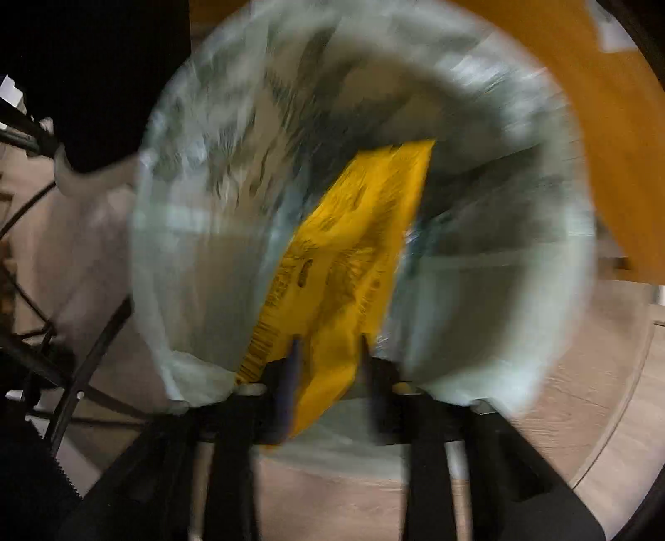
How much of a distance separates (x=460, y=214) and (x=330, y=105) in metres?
0.149

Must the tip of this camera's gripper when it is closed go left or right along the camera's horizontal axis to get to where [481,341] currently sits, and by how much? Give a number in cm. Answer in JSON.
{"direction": "right", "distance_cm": 9.4}

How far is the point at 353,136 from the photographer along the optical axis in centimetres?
20.8

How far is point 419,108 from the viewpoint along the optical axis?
145 millimetres

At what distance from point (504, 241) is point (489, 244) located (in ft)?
0.053

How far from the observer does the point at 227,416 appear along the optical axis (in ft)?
0.201

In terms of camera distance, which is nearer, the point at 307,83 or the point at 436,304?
the point at 307,83

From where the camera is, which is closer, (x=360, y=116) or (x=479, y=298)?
(x=479, y=298)

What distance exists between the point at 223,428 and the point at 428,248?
238 mm

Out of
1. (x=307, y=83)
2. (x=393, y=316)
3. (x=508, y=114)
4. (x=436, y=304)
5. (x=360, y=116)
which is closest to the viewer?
(x=508, y=114)

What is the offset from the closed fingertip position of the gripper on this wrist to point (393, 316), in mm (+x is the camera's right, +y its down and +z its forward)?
(62, 3, 120)

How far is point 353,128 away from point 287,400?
0.211m

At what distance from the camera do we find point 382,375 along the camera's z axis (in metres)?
0.087

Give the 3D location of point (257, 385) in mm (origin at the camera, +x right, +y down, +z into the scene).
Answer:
(-25, 37, 78)

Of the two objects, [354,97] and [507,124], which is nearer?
[507,124]

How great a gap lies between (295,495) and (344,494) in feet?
0.251

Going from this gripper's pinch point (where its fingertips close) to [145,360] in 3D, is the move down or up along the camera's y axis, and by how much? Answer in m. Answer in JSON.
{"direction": "down", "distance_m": 0.090}

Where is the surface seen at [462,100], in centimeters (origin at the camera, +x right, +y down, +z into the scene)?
(8.3, -11.1, 11.7)

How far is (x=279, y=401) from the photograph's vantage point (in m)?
0.078

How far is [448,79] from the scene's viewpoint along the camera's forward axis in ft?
0.352

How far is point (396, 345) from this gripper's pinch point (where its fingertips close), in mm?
140

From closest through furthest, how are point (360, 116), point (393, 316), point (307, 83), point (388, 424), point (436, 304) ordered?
point (388, 424)
point (307, 83)
point (360, 116)
point (436, 304)
point (393, 316)

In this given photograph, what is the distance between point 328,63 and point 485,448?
20.9 cm

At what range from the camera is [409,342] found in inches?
9.22

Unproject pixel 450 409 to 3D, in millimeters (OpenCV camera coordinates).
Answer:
(39, 43, 68)

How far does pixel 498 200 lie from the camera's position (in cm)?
15.9

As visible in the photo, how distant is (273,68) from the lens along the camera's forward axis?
10.7 centimetres
